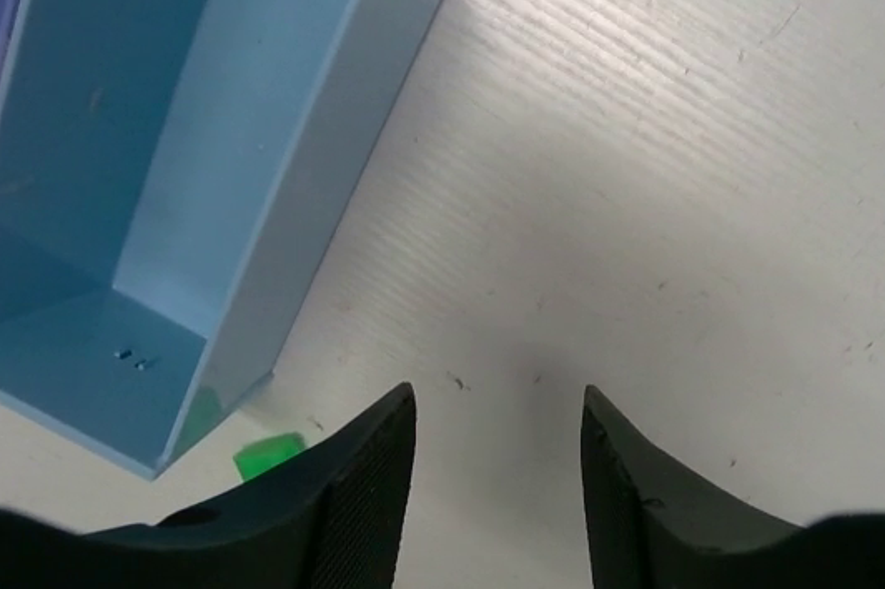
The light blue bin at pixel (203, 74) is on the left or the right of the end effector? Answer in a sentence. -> With the gripper as reference, the light blue bin at pixel (203, 74) sits to the left.
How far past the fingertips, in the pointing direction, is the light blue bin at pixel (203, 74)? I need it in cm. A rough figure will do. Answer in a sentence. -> Projected onto the approach axis, the distance from the fingertips to the light blue bin at pixel (203, 74) comes to 13 cm.
